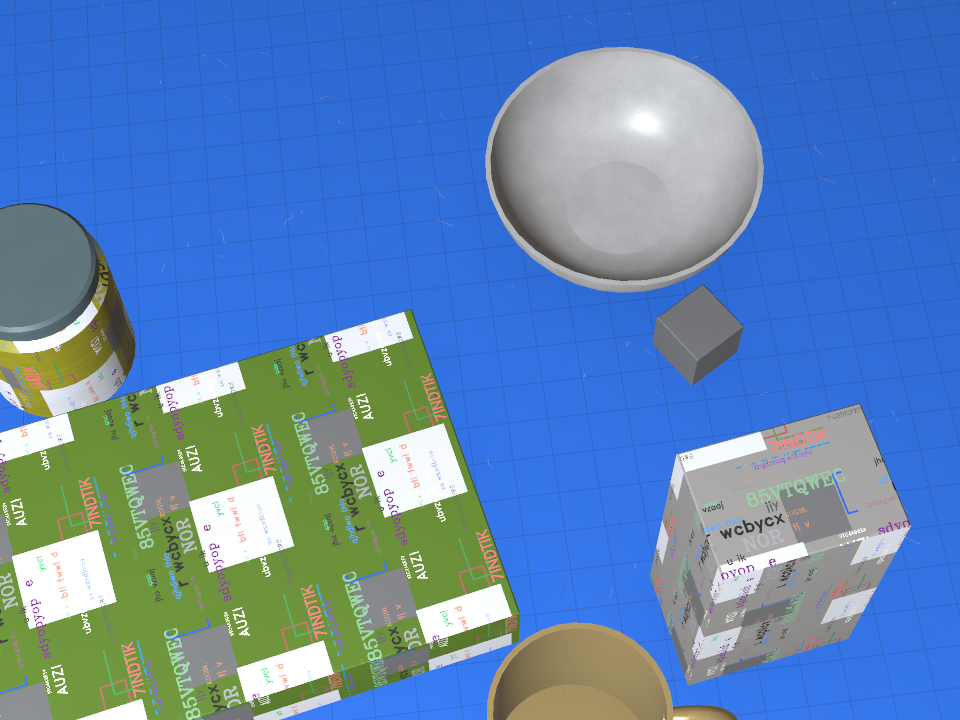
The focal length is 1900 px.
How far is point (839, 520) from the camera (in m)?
0.866
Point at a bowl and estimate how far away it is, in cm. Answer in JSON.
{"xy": [624, 168], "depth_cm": 114.6}
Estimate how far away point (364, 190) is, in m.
1.146
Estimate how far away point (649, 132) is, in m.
1.148
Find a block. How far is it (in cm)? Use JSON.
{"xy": [697, 334], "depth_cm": 106.3}
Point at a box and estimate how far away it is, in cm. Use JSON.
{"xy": [774, 542], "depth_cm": 86.2}
